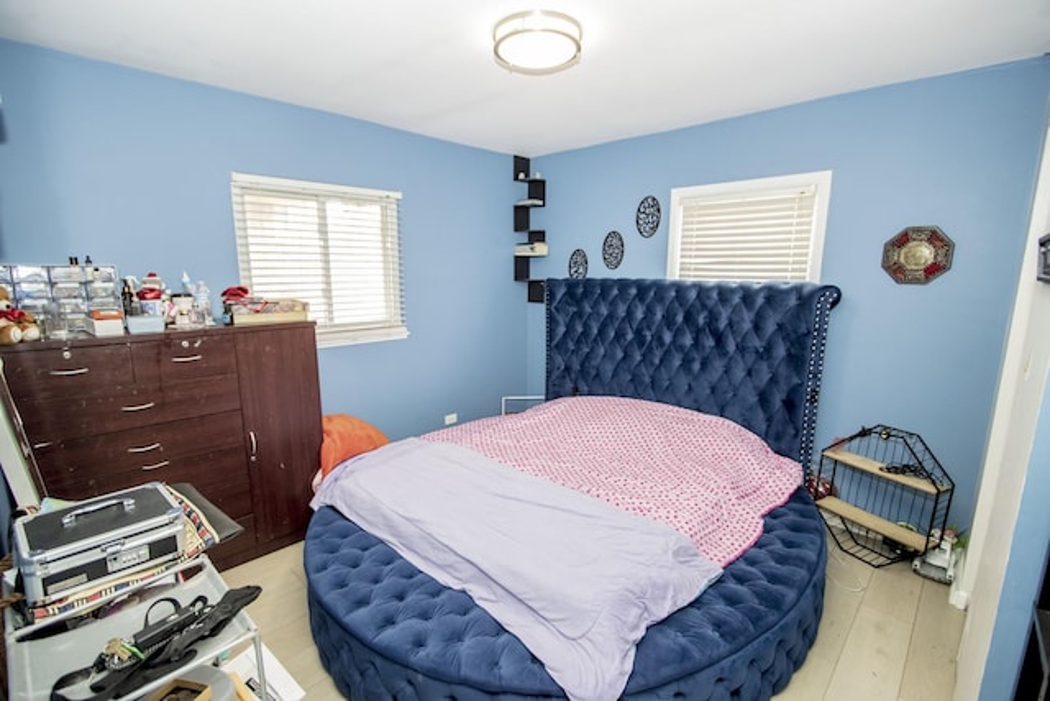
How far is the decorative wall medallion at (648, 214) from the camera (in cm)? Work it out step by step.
Edges: (650, 195), (645, 238)
Real span ~ 32.7 cm
Span in the image = sqrt((650 - 645)**2 + (238 - 195)**2) = 43 px
Focal length ~ 470 px
Depth = focal length * real span / span in the image = 470 * 32.7 / 43 = 357.4 cm
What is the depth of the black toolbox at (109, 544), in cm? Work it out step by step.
Edges: (13, 568), (182, 511)
Real span ~ 36.7 cm
Span in the image = sqrt((182 - 13)**2 + (568 - 511)**2) = 178 px
Depth = focal length * real span / span in the image = 470 * 36.7 / 178 = 96.9 cm
